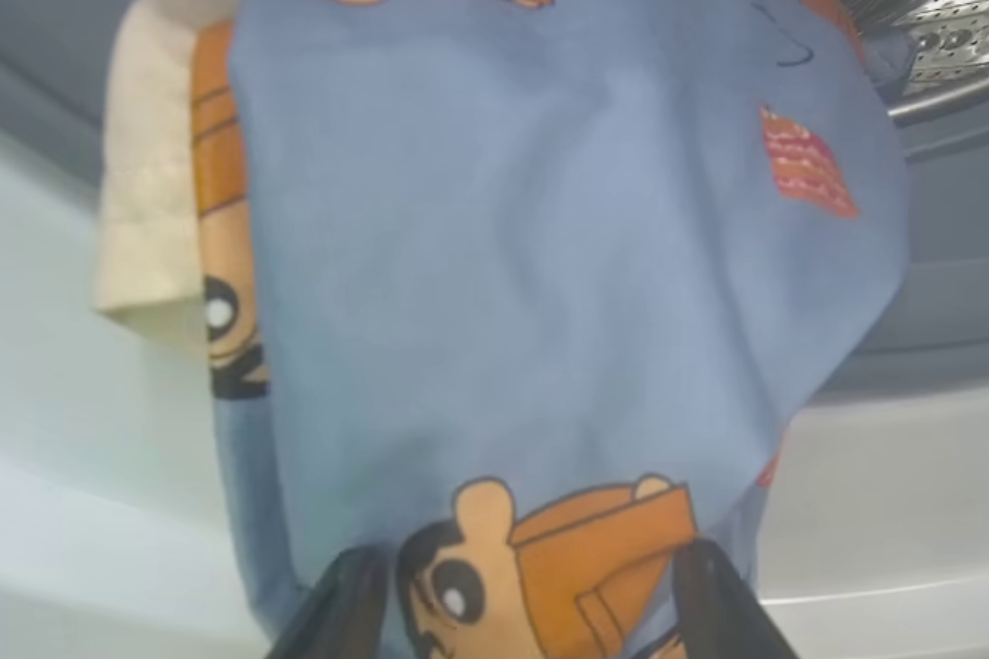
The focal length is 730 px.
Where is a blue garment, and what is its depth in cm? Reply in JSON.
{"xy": [574, 215], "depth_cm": 8.9}
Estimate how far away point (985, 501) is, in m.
0.162
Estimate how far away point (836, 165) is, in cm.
11.6
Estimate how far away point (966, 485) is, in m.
0.157
